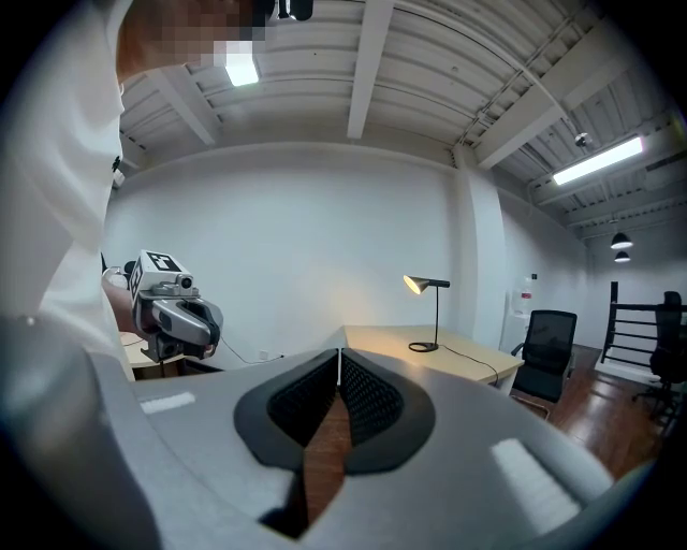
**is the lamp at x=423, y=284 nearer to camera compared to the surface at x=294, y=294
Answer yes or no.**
Yes.

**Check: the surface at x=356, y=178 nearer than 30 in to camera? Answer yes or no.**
No.

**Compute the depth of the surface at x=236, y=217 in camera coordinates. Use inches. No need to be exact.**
~55 in.

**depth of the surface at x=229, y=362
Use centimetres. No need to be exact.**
~135 cm.

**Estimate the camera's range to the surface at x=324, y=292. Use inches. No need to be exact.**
~57 in.

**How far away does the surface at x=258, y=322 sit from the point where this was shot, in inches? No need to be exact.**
~55 in.

